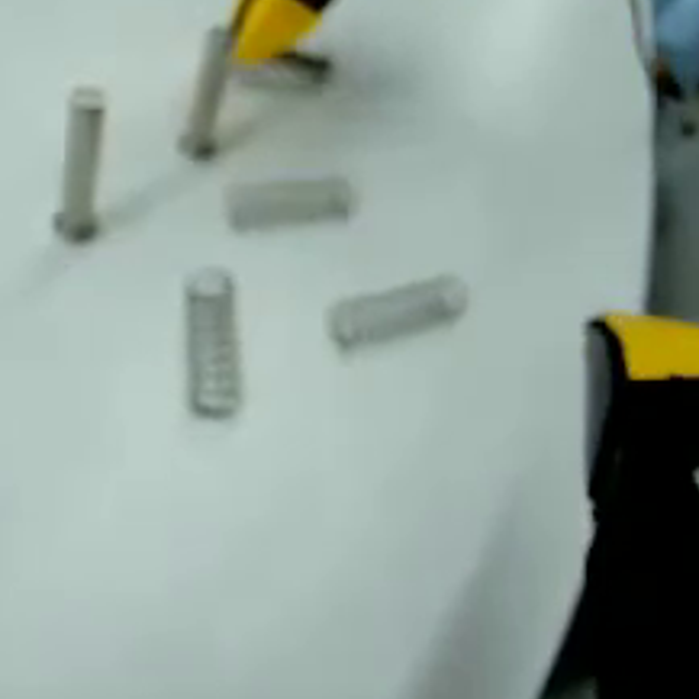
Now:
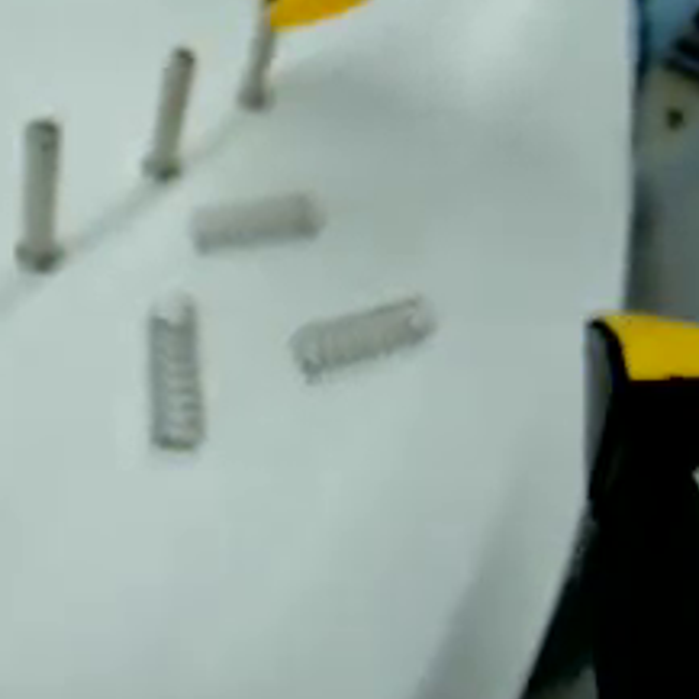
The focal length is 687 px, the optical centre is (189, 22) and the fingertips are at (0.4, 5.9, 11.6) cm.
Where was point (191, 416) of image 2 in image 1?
[228, 386]
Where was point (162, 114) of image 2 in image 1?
[200, 94]
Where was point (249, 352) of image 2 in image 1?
[285, 325]
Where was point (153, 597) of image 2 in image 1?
[186, 567]
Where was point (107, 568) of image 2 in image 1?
[141, 537]
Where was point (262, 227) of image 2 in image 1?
[297, 206]
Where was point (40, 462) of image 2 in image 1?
[75, 431]
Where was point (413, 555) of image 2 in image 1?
[445, 527]
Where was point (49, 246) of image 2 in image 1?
[88, 218]
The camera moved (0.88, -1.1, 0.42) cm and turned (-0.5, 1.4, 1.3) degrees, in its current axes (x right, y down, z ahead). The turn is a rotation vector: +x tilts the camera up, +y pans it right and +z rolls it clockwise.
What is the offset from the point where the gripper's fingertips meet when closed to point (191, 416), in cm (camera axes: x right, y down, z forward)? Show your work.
Match in image 1: (228, 386)
Lens distortion: too large to triangulate
Estimated depth: about 18.2 cm
Right of the camera: about 0.1 cm
Down from the camera: about 11.9 cm
From the fingertips = (right, down, depth) - fingertips = (0.1, 11.9, 18.2) - (0.4, 5.9, 11.6) = (-0.3, 6.0, 6.6) cm
Would the fingertips close on that exact spot? no
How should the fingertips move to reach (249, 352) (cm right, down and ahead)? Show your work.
Match in image 1: (285, 325)
Lens distortion: too large to triangulate
Estimated depth: about 20.9 cm
Right of the camera: about 2.0 cm
Down from the camera: about 11.0 cm
From the fingertips = (right, down, depth) - fingertips = (2.0, 11.0, 20.9) - (0.4, 5.9, 11.6) = (1.6, 5.1, 9.3) cm
Would the fingertips close on that exact spot? no
